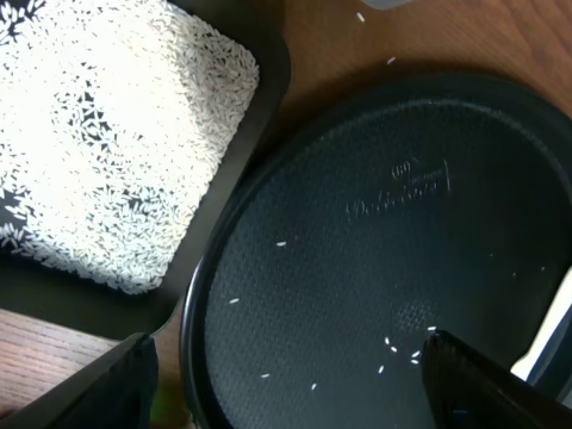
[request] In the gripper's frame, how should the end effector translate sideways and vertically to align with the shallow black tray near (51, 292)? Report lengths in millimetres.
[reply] 133 millimeters left and 60 millimeters down
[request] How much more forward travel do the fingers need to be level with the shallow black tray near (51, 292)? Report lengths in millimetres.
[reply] 101 millimeters
